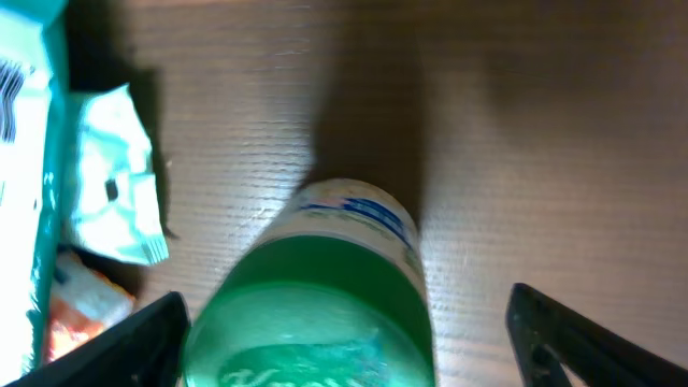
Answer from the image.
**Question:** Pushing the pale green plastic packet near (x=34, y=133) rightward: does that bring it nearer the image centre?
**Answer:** yes

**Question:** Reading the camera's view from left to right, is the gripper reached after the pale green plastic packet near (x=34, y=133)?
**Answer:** yes

